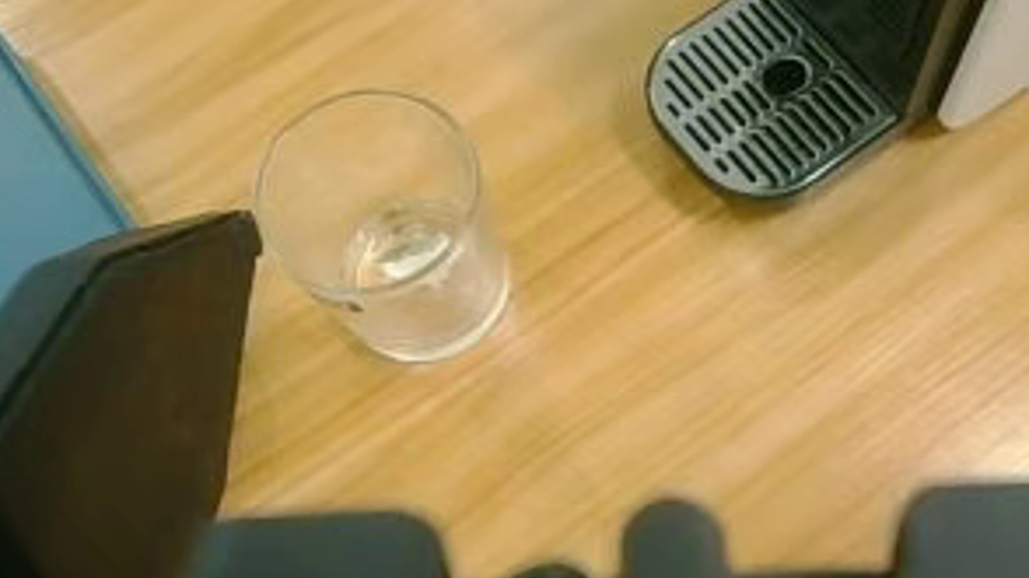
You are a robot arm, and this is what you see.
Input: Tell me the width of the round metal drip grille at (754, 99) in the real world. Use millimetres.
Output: The width of the round metal drip grille at (754, 99) is 81 millimetres.
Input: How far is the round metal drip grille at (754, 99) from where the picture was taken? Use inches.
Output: The estimated depth of the round metal drip grille at (754, 99) from the camera is 15.9 inches.
